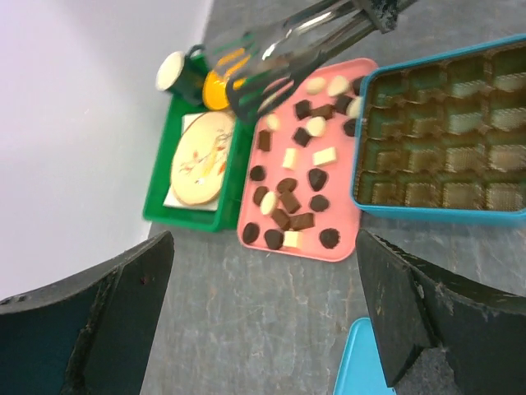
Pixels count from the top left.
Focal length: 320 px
If you ran np.fliplr on the photo, which side would the pink tray located at <342, 216> appear on, left or right?
a: left
b: right

a

Which side of the image centre is crowded by the pink tray located at <342, 216>, left or right?
a: left
b: right

b

